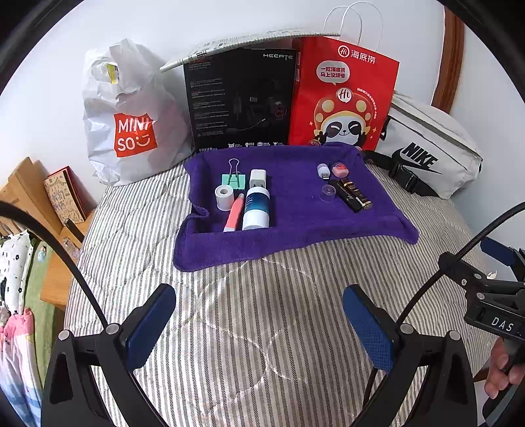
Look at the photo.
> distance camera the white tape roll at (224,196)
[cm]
Roughly 29.5 cm.
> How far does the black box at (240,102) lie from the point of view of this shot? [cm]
About 33.7 cm.
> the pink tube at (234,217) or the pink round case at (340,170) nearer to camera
The pink tube sits closer.
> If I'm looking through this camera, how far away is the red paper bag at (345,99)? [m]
Looks like 0.326 m.
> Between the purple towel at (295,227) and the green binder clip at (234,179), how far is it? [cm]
Around 14.8 cm, point to point.
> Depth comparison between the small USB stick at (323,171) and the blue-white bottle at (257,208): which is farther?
The small USB stick is the more distant one.
